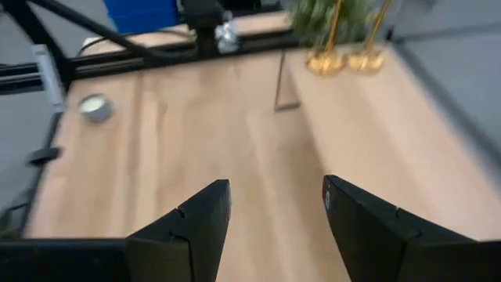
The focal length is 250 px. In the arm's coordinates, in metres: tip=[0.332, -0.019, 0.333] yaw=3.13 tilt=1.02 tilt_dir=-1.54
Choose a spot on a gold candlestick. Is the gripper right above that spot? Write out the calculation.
Gold candlestick: at (324, 62)
Spot straight below the gripper: below the image
Gap right in the image ≈ 0.101 m
Gap up in the image ≈ 0.324 m
Image right, in the arm's axes = (cos(yaw), sin(yaw)) = (cos(3.13), sin(3.13)) = (-1.000, 0.012)
Image up, in the arm's axes = (-sin(yaw), cos(yaw)) = (-0.012, -1.000)
Move = gap right * image right + gap up * image up = 0.101 * (-1.000, 0.012) + 0.324 * (-0.012, -1.000) = (-0.105, -0.323) m
Target = tip + move = (0.332, -0.019) + (-0.105, -0.323) = (0.227, -0.342) m
Distance to move = sqrt((-0.105)^2 + (-0.323)^2) = 0.340 m
Lined up (within 0.02 m)? 0.340 >= 0.02, so no
